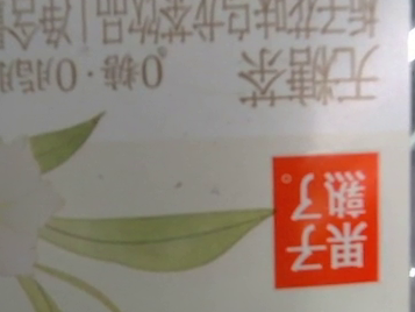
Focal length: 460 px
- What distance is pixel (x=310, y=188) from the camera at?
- 5.0 centimeters.
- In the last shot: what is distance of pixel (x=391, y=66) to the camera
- 5.2 centimeters.
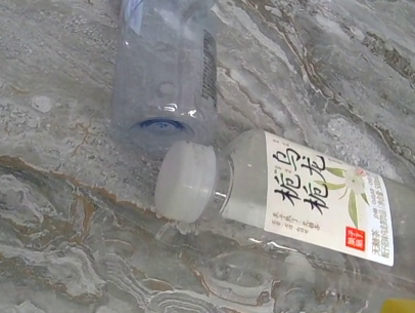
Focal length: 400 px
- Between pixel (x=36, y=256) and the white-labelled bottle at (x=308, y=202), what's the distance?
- 13.6 centimeters.
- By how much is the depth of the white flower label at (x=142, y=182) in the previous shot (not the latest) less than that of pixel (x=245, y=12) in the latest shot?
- 26.8 centimeters.
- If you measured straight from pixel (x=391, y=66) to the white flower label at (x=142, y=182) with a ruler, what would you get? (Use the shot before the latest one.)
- 3.0 centimeters.
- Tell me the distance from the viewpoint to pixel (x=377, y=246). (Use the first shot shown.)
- 5.2 centimeters.
